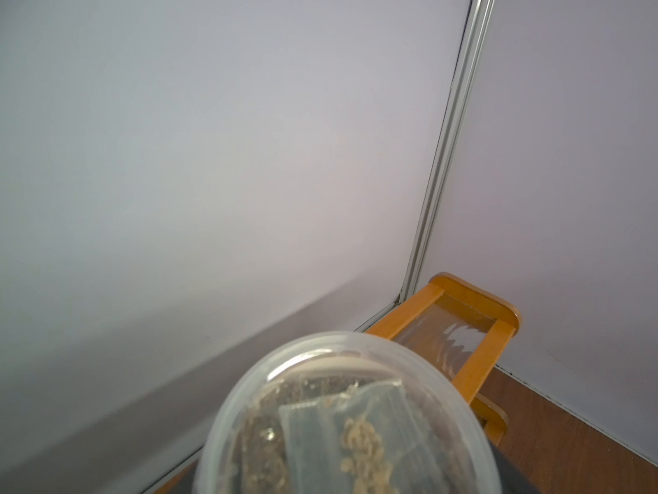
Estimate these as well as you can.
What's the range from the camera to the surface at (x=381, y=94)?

17.2 in

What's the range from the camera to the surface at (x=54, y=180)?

8.8 in

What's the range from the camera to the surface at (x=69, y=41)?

8.2 in

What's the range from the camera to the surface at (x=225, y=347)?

15.7 in

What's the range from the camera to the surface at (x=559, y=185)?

19.1 in

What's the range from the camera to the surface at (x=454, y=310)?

11.6 in

